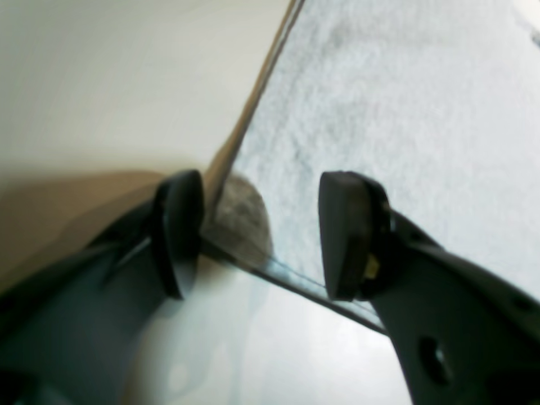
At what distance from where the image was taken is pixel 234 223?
129 millimetres

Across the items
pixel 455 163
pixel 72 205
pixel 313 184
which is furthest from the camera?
pixel 455 163

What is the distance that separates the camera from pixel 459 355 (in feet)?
0.206

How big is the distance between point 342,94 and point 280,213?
8.4 centimetres

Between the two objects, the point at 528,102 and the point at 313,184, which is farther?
the point at 528,102

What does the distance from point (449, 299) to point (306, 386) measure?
0.274 feet

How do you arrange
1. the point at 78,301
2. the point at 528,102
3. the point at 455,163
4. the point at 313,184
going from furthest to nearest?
the point at 528,102 > the point at 455,163 > the point at 313,184 > the point at 78,301

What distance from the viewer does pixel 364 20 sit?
0.201 meters

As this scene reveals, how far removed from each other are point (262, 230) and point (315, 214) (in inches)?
1.16

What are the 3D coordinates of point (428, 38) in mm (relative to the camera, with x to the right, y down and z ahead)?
(120, -124, 232)

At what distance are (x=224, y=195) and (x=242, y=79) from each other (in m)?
0.058

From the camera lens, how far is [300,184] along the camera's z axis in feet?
0.487

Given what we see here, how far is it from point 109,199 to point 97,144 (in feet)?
0.068

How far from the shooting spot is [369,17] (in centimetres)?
20.5

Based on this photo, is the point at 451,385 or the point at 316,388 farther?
the point at 316,388

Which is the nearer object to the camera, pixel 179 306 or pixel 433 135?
pixel 179 306

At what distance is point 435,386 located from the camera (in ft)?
0.227

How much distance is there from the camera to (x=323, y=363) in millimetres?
130

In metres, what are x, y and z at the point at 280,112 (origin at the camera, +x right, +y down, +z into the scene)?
(0.005, -0.045, 0.153)

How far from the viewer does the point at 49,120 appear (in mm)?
106

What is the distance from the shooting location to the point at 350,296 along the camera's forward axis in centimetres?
9.0

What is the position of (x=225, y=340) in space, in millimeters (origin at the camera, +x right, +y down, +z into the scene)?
(-17, 52, 115)

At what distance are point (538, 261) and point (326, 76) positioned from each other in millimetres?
219
